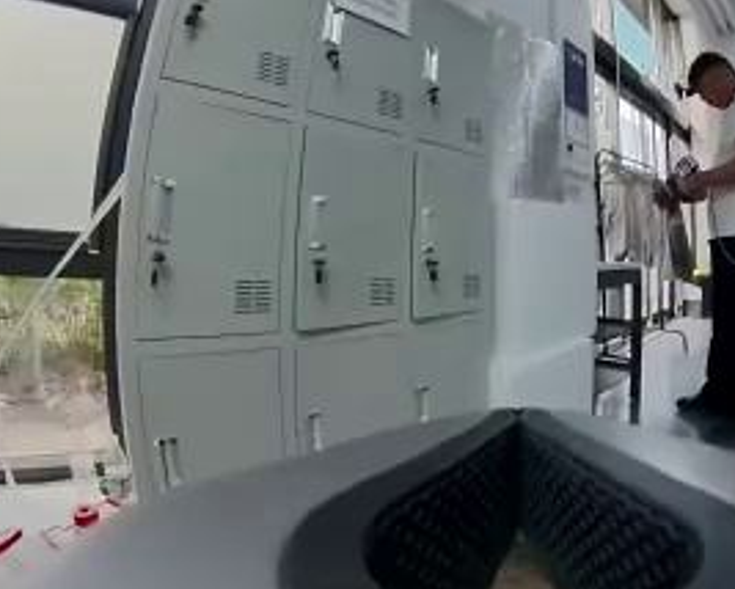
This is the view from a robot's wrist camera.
1. Estimate how far from the lens the point at 631,279 is. Measure in cm. Leave out the unit.
190
2. Check if the point at 499,53 is closer to camera than the point at 155,37.
nope
3. I'd like the distance from the camera to the point at 571,42. Measure in cm. Leave out the unit.
216
4. Determine whether the point at 606,370 or the point at 425,370 is closer to the camera.
point at 425,370
5. How long would a straight line from the point at 606,370 to the point at 631,279 be in cm? Leave out the unit.
58
